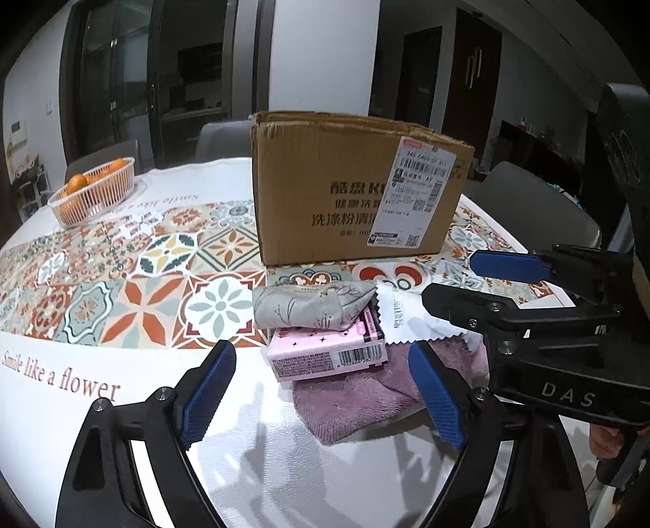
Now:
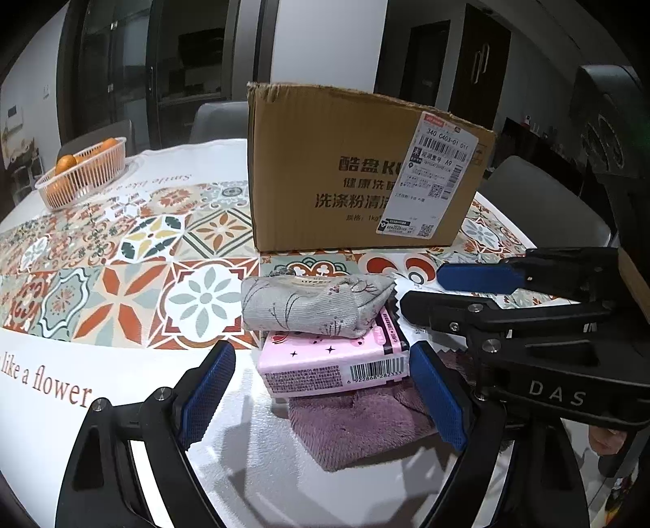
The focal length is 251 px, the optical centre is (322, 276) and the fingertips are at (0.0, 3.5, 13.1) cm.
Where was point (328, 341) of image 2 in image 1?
[321, 334]
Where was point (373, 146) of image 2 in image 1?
[359, 170]
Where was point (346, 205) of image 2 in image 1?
[339, 223]
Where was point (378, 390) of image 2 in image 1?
[363, 374]
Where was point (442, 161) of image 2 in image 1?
[423, 178]
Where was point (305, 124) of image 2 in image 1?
[299, 156]
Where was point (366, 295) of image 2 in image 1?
[349, 296]
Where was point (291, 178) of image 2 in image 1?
[290, 203]
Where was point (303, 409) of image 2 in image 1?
[304, 391]
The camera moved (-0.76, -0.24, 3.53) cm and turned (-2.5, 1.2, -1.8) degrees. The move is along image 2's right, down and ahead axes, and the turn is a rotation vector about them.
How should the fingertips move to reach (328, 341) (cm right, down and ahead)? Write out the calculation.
Same point in image 1: (321, 334)
Lens distortion: small
With the camera's turn undone = (321, 334) rotated by (2.5, -1.2, 1.8) degrees = (314, 322)
Shift in y = 322 − 341 = -19 px
Pixels from centre = 322 − 276 = 46 px
Depth = (focal length × move down − pixels from centre × move ahead) / shift = (251 × (-0.24) − 46 × 3.53) / (-19) = (-60.24 − 162.38) / (-19) = -222.62 / (-19) = 11.7 cm
Right of the camera = (x − centre x) × depth / focal length = (328 − 322) × 11.7 / 251 = 0.3 cm
Down from the camera = (y − centre y) × depth / focal length = (341 − 276) × 11.7 / 251 = 3.0 cm
Offset = (right, down, depth) − fingertips = (0.3, 3.0, 11.7) − (0.0, 3.5, 13.1) = (0.3, -0.5, -1.4) cm
If I closed now, would that point be between the fingertips? yes
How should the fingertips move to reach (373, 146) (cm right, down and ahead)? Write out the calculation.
Same point in image 1: (359, 170)
Lens distortion: too large to triangulate
Depth ≈ 17.4 cm
Right of the camera ≈ 4.0 cm
Down from the camera ≈ -10.2 cm
Offset = (right, down, depth) − fingertips = (4.0, -10.2, 17.4) − (0.0, 3.5, 13.1) = (4.0, -13.7, 4.3) cm
If I closed now, would that point be between the fingertips? no
